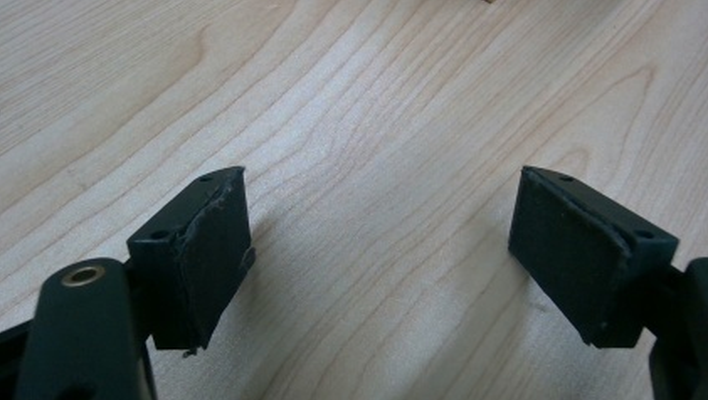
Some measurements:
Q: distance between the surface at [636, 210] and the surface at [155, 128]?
Estimated: 5.9 in.

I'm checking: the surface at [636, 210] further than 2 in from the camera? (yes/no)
yes

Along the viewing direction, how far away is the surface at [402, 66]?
Its depth is about 5.1 in.

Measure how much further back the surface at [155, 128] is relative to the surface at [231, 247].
About 1.5 in.

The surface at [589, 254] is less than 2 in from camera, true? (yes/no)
no

